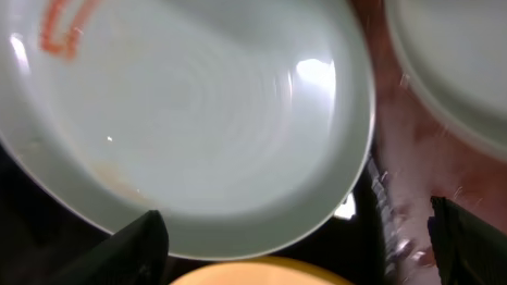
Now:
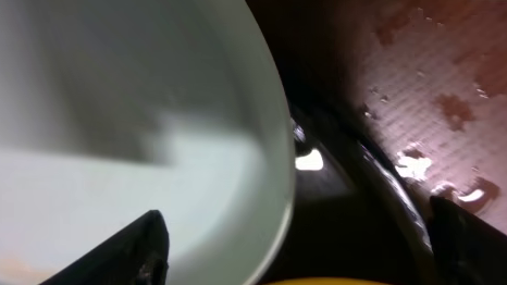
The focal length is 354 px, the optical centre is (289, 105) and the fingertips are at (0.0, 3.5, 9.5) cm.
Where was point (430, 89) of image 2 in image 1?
[430, 177]
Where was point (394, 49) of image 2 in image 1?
[419, 146]
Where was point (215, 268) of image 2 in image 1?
[257, 233]
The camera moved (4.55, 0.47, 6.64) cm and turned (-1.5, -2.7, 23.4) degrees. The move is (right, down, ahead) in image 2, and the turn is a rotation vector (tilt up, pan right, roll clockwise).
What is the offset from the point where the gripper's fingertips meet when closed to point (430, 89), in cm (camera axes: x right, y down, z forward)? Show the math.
Same point in image 1: (430, 177)
Lens distortion: small
With the camera's turn undone = (430, 177) rotated by (1.5, 2.7, -23.4) degrees = (464, 103)
Shift in x = 464 − 430 = 34 px
Pixels from centre = 464 − 289 = 175 px
Depth = (focal length × move right − pixels from centre × move ahead) ÷ shift = (354 × 4.55 − 175 × 6.64) ÷ 34 = (1610.7 − 1162) ÷ 34 = 448.7 ÷ 34 = 13.2 cm
Right of the camera = (x − centre x) × depth ÷ focal length = (430 − 289) × 13.2 ÷ 354 = 5.3 cm
Down from the camera = (y − centre y) × depth ÷ focal length = (89 − 105) × 13.2 ÷ 354 = -0.6 cm
Offset = (right, down, depth) − fingertips = (5.3, -0.6, 13.2) − (0.0, 3.5, 9.5) = (5.3, -4.1, 3.7) cm
Between the fingers? no
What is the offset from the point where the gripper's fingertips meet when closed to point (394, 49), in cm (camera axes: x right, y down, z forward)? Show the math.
Same point in image 1: (419, 146)
Lens distortion: small
With the camera's turn undone = (419, 146) rotated by (1.5, 2.7, -23.4) degrees = (442, 78)
Shift in x = 442 − 394 = 48 px
Pixels from centre = 442 − 289 = 153 px
Depth = (focal length × move right − pixels from centre × move ahead) ÷ shift = (354 × 4.55 − 153 × 6.64) ÷ 48 = (1610.7 − 1015.92) ÷ 48 = 594.78 ÷ 48 = 12.4 cm
Right of the camera = (x − centre x) × depth ÷ focal length = (394 − 289) × 12.4 ÷ 354 = 3.7 cm
Down from the camera = (y − centre y) × depth ÷ focal length = (49 − 105) × 12.4 ÷ 354 = -2.0 cm
Offset = (right, down, depth) − fingertips = (3.7, -2.0, 12.4) − (0.0, 3.5, 9.5) = (3.7, -5.5, 2.9) cm
Between the fingers? no
